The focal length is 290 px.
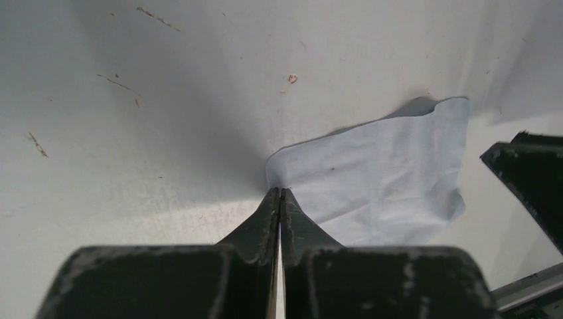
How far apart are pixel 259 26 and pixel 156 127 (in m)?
0.060

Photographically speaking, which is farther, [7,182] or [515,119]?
[515,119]

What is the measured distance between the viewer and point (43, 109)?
0.104m

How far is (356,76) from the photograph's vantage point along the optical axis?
0.138 m

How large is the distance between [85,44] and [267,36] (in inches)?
2.61

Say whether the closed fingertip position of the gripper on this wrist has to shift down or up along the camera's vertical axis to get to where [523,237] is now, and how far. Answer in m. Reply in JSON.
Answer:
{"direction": "down", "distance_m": 0.055}

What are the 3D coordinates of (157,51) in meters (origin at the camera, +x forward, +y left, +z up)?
(0.107, 0.047, 0.041)

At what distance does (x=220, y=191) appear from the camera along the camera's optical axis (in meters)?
0.143

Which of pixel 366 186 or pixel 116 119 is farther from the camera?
pixel 366 186

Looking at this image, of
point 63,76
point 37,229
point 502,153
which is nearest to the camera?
point 63,76

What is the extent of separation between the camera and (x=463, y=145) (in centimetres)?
18.4

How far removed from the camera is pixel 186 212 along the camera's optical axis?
14.2 centimetres

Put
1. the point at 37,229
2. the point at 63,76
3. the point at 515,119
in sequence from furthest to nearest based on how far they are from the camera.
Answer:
the point at 515,119, the point at 37,229, the point at 63,76

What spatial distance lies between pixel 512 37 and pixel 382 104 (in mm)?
85

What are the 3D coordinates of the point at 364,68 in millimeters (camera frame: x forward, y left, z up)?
(137, -39, 45)

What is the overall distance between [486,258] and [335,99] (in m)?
0.238

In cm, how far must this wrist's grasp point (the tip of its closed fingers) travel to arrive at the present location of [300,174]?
1.6

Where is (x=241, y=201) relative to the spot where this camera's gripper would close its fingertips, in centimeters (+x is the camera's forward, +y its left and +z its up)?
(0.0, 2.0, -0.3)

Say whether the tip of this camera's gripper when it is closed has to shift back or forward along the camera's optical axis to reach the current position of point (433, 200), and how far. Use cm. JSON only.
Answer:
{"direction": "forward", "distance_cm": 4.5}

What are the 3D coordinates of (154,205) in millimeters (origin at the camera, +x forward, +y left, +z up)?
(135, 61, -21)

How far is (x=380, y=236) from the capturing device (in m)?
0.197

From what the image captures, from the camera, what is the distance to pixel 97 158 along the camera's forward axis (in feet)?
0.386

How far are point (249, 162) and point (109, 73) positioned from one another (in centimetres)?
6.8

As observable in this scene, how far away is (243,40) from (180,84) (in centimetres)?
3.1

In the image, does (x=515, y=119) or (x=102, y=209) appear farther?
(x=515, y=119)

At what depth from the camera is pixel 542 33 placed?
0.163m

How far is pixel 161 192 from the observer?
0.133m
